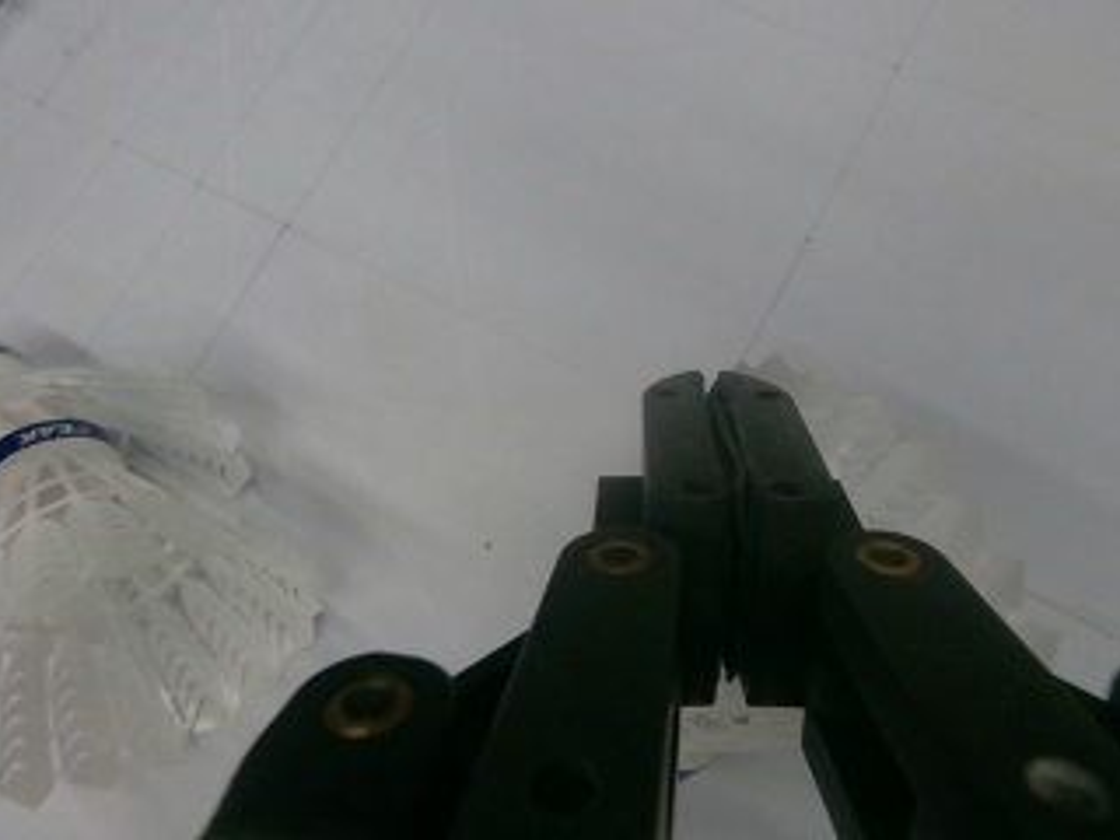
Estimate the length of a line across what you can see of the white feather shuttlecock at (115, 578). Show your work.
Real size ≈ 8.7 cm
Opposite edges: (105, 375), (125, 756)
Size in pixels = √((125 - 105)² + (756 - 375)²) = 382 px
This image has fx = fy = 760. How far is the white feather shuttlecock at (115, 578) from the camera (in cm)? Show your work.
Distance = focal length · real size / size in pixels = 760 · 8.7 / 382 = 17.3 cm
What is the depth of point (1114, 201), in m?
0.17
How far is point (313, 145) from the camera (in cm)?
19.8
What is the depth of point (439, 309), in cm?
18.3
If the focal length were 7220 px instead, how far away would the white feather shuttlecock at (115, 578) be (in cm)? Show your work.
Distance = focal length · real size / size in pixels = 7220 · 8.7 / 382 = 164.4 cm
